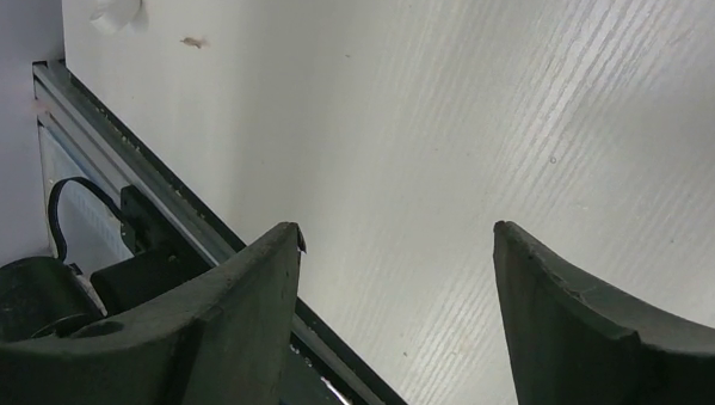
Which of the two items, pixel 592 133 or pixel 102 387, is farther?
pixel 592 133

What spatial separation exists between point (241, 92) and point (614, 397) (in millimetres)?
307

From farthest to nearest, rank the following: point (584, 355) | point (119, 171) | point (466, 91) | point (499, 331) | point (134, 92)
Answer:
point (119, 171)
point (134, 92)
point (499, 331)
point (466, 91)
point (584, 355)

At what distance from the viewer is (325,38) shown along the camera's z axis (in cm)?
27.0

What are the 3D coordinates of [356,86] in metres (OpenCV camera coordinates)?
(0.000, -0.060, 0.265)

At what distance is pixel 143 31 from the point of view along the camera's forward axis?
1.304 feet

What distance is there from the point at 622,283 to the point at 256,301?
6.18 inches

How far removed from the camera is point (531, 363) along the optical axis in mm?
107

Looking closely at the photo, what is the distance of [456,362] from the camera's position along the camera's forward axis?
278 millimetres

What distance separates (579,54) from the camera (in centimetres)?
18.3

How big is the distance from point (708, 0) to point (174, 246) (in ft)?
1.350

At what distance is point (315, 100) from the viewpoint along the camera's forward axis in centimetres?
29.0

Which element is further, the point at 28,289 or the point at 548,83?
the point at 28,289

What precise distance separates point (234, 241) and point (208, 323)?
326 millimetres

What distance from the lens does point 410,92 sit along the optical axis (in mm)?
243

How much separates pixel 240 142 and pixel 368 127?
0.393 feet

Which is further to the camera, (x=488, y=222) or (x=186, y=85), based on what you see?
(x=186, y=85)

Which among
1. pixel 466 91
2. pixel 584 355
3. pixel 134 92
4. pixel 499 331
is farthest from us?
pixel 134 92

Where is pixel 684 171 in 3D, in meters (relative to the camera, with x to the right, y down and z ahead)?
(0.114, -0.011, 0.170)

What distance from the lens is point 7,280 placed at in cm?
37.4

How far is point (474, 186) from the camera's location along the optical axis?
9.20 inches

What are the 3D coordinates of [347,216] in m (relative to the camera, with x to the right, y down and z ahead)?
(-0.005, 0.008, 0.301)

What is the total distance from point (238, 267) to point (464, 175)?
0.149 meters
